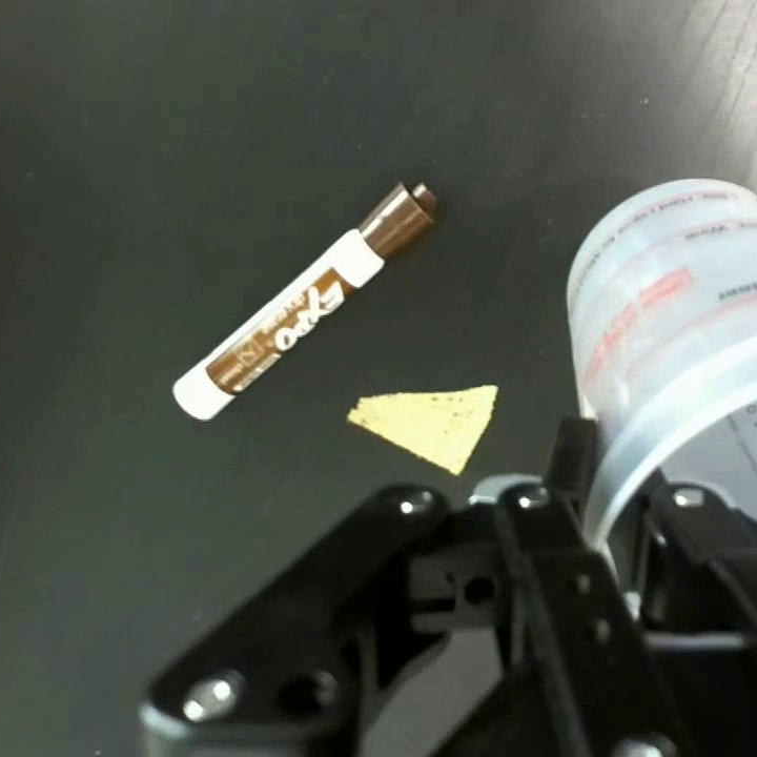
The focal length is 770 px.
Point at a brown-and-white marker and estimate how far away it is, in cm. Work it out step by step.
Position in the image: (281, 316)
Edge pixels: (184, 409), (428, 192)
Size in the image = √((428 − 184)² + (409 − 192)²) = 327 px
Real size ≈ 12.3 cm
Distance from the camera = focal length × real size / size in the image = 770 × 12.3 / 327 = 29.0 cm
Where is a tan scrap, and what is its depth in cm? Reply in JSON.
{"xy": [430, 424], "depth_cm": 30.0}
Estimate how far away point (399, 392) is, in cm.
29.8
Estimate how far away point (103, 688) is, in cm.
35.1
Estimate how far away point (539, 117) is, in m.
0.265
